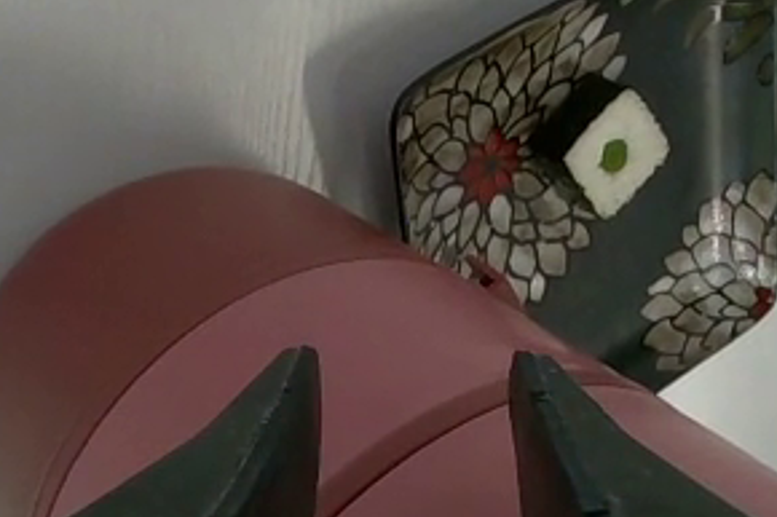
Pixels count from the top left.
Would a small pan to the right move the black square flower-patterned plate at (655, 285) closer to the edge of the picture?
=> no
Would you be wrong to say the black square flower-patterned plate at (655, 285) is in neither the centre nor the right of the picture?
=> yes
